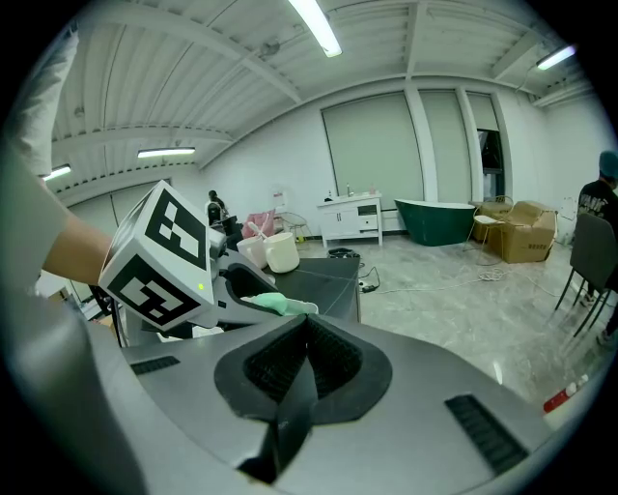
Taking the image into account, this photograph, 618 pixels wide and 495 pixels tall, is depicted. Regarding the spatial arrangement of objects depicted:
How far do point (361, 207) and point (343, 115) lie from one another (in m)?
1.801

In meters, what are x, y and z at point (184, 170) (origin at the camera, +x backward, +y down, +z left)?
(-3.377, -2.215, 3.771)

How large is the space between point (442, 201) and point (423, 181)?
1.681 ft

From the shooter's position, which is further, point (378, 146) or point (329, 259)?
point (378, 146)

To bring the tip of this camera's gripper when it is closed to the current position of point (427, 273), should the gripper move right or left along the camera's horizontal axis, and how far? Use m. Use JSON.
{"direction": "right", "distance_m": 1.288}

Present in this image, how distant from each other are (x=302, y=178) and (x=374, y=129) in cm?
163.6

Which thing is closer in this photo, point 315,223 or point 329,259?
point 329,259

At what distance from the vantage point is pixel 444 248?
1612 mm

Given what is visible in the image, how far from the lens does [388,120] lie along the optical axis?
1.898m

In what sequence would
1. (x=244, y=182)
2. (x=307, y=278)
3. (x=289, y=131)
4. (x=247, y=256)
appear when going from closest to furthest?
(x=307, y=278)
(x=247, y=256)
(x=289, y=131)
(x=244, y=182)

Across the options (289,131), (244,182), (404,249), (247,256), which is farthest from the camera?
(244,182)

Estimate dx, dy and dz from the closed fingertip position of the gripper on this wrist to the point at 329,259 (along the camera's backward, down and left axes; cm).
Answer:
(-29.8, -0.7, -6.6)

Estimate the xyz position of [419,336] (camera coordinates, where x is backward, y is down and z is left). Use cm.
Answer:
(-73.9, 62.9, -74.4)

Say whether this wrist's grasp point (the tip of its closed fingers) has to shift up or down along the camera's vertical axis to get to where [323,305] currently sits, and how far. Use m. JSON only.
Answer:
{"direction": "down", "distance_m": 0.058}

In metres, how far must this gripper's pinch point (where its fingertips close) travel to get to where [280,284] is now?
0.250

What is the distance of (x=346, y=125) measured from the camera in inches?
86.58

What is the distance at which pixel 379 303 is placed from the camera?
1.138m

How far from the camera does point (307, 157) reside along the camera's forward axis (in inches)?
103.50

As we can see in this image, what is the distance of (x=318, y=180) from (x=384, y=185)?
125.3cm

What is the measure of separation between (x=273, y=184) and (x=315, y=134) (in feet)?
4.434

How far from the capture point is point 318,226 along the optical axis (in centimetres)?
302.6

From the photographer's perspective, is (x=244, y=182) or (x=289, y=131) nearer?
(x=289, y=131)

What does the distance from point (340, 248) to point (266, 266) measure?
188.9 cm

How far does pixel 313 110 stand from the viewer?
2.234 metres

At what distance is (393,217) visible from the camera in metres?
2.390

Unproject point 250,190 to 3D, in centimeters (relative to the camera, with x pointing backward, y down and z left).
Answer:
(-336.6, -129.9, 144.1)

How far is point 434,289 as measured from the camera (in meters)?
1.071
